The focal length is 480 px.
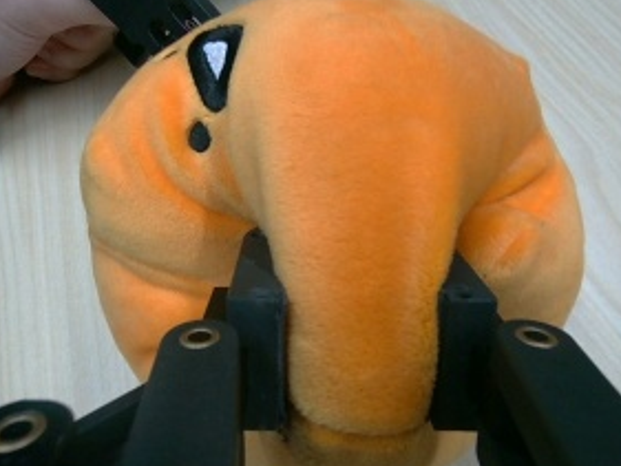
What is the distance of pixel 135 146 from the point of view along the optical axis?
95 mm

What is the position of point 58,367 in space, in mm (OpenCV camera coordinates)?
(-95, 51, 179)

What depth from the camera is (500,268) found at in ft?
0.312

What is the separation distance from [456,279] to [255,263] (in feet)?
0.111

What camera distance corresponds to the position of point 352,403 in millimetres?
75

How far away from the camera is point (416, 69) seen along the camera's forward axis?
0.079m

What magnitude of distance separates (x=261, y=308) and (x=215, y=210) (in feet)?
0.097

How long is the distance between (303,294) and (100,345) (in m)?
0.138

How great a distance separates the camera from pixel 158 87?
95mm

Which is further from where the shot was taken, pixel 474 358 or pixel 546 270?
pixel 546 270

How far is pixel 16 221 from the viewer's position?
21.4cm

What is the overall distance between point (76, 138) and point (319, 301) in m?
0.210

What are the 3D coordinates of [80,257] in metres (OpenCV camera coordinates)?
(-0.098, 0.010, 0.203)

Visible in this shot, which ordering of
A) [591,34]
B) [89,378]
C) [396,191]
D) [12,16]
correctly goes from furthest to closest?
[591,34], [12,16], [89,378], [396,191]

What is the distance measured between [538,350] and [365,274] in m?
0.026

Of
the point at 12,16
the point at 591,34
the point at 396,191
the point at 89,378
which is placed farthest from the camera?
the point at 591,34

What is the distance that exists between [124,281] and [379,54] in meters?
0.072

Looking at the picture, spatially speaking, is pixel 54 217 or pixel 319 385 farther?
pixel 54 217

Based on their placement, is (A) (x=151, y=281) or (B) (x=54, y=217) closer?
(A) (x=151, y=281)

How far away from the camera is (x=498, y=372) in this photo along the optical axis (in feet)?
0.226

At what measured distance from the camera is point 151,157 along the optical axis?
94 millimetres

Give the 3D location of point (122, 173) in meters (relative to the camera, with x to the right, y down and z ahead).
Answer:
(-0.038, -0.012, 0.095)

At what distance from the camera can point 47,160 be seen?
0.758 feet
